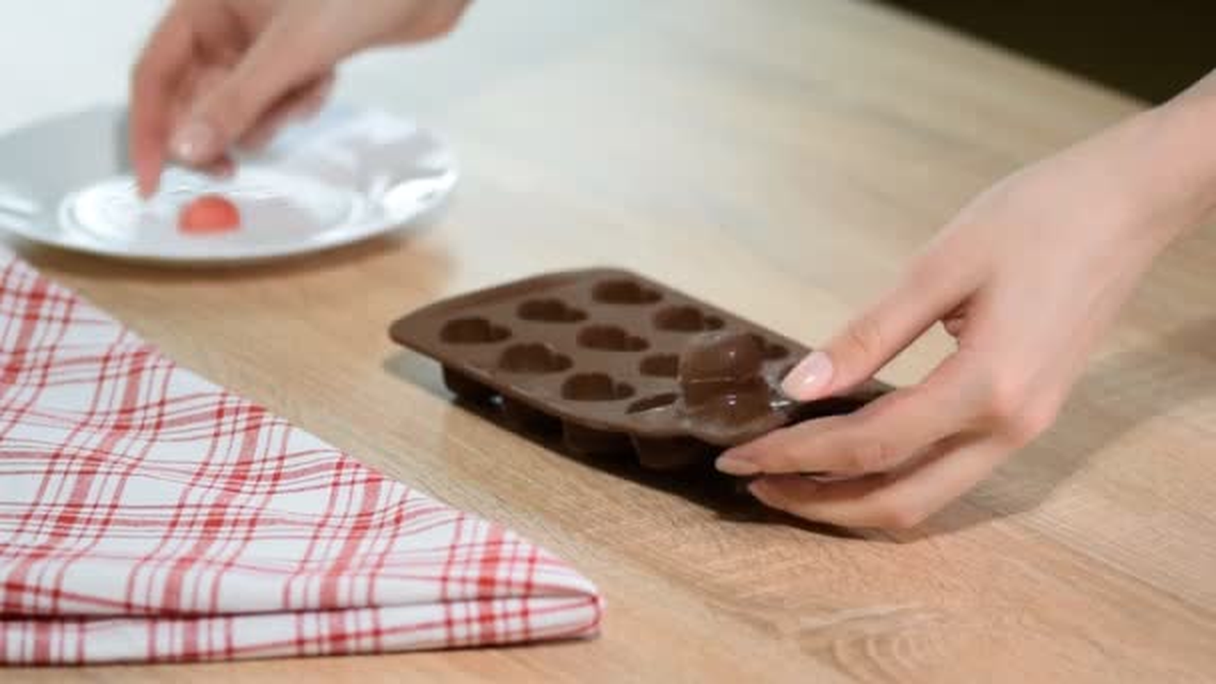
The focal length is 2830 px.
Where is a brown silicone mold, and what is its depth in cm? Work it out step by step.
Position in the image: (615, 365)
Opposite edges: (395, 329), (879, 393)
Size in the image = sqrt((879 - 395)^2 + (393 - 329)^2) = 488 px
Real size ≈ 17.5 cm
Depth = focal length * real size / size in the image = 2830 * 17.5 / 488 = 101.5 cm
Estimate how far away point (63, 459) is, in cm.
95.9
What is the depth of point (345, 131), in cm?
130.6
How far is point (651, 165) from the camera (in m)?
1.305
